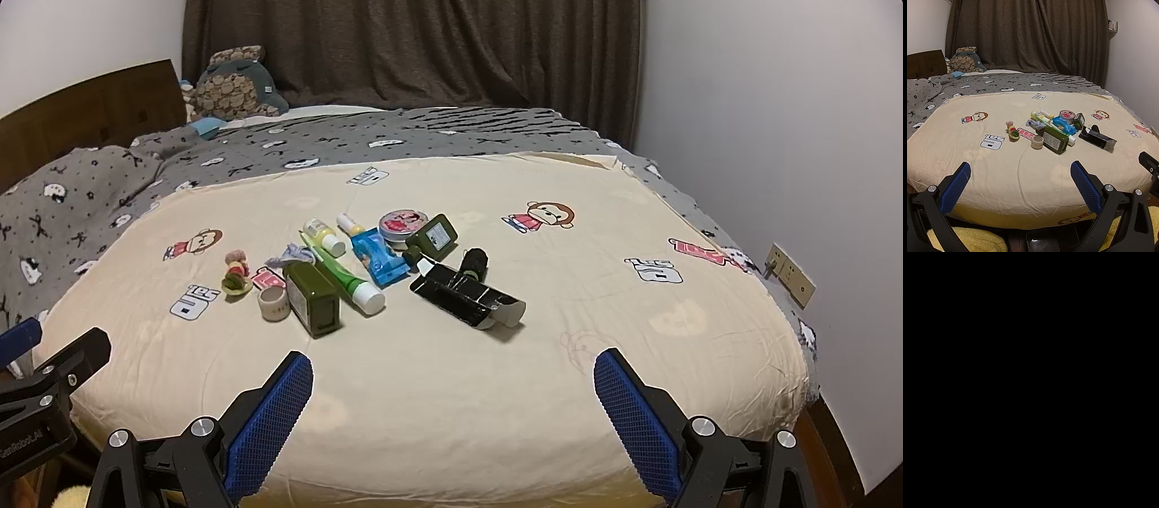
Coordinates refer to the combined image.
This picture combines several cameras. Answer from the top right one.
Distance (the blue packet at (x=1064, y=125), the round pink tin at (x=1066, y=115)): 71 mm
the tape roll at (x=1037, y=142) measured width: 35 mm
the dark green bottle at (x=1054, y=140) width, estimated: 55 mm
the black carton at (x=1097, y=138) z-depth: 329 mm
